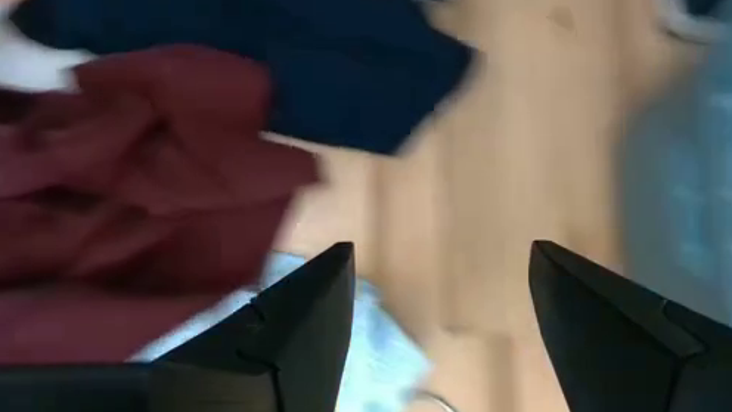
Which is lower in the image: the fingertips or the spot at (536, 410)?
In the image, the spot at (536, 410) appears lower than the fingertips.

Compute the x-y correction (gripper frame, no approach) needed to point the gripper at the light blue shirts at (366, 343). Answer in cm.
The in-plane displacement from the gripper axis to the light blue shirts at (366, 343) amounts to 3.3 cm left and 11.8 cm down.

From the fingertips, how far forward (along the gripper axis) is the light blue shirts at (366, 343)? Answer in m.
For the fingertips to be even with the light blue shirts at (366, 343), the arm must advance 0.121 m.

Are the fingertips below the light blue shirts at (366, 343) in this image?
No.

